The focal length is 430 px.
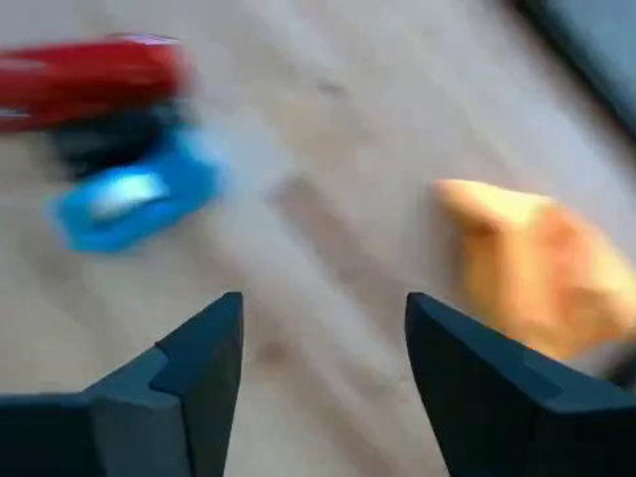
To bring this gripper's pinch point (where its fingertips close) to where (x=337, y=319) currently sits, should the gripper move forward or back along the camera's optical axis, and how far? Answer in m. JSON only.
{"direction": "forward", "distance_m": 0.265}

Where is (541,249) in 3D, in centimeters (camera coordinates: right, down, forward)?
(18.8, 1.0, 36.9)

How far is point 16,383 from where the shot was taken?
0.324 m

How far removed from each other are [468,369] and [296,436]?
0.320 meters

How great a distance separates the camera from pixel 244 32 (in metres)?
0.389

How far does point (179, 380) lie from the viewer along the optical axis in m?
0.061

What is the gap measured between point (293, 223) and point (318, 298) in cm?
7.0

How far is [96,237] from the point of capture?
0.996 feet

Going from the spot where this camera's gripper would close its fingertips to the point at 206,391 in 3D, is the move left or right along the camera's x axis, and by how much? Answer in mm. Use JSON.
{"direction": "left", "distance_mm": 23}

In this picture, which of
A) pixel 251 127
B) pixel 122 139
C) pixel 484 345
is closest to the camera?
pixel 484 345

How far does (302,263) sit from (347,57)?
7.87 inches

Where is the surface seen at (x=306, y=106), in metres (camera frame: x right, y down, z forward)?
(-0.011, -0.122, 0.392)

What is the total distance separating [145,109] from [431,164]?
10.16 inches

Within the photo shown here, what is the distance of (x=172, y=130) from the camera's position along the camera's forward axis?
0.331 meters

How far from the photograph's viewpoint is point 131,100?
1.083 ft

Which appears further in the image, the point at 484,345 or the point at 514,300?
the point at 514,300

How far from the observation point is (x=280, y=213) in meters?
0.377

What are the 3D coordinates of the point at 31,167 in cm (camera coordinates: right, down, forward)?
(-24.2, -6.0, 34.3)

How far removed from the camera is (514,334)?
363 millimetres

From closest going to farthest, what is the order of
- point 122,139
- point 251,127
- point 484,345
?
point 484,345
point 122,139
point 251,127

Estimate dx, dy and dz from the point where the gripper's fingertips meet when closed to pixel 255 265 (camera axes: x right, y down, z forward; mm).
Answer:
(-60, 5, 258)

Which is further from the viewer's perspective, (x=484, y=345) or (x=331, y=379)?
(x=331, y=379)

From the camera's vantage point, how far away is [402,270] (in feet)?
1.277

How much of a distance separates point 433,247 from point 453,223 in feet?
0.098

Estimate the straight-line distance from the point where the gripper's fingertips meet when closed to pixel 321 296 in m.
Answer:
0.267

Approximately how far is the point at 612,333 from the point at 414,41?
0.324 m
